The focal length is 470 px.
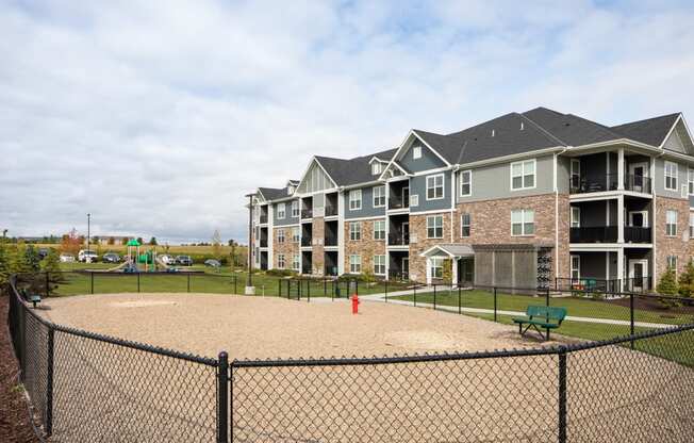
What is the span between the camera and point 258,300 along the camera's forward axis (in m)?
25.6

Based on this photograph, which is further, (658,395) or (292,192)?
(292,192)

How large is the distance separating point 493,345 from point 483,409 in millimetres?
5830

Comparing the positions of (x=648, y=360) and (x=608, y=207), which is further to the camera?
(x=608, y=207)

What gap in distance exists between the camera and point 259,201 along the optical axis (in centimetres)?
6469

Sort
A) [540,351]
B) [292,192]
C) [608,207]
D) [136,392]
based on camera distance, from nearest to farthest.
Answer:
[540,351]
[136,392]
[608,207]
[292,192]

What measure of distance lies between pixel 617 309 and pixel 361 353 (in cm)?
1688

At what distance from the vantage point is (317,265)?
50312mm

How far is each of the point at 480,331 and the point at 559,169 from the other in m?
18.5

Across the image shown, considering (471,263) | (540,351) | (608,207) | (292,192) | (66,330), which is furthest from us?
(292,192)

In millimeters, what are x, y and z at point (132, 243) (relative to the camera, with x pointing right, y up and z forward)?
(-24423, -2485, 53000)

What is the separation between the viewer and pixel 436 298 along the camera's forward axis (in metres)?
27.1

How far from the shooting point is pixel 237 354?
11.6 metres

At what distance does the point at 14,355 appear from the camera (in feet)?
34.8

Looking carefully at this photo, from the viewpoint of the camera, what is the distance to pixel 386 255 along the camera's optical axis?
4203 cm

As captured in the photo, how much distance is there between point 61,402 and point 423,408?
576cm

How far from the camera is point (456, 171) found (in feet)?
117

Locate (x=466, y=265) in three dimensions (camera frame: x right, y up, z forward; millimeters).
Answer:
(9037, -3334, 35125)

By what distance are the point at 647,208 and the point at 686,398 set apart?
28009 mm

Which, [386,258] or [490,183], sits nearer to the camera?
[490,183]

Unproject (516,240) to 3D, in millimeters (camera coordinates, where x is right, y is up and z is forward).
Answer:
(11405, -1251, 31266)

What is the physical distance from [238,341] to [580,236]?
967 inches

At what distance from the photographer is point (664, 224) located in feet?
104
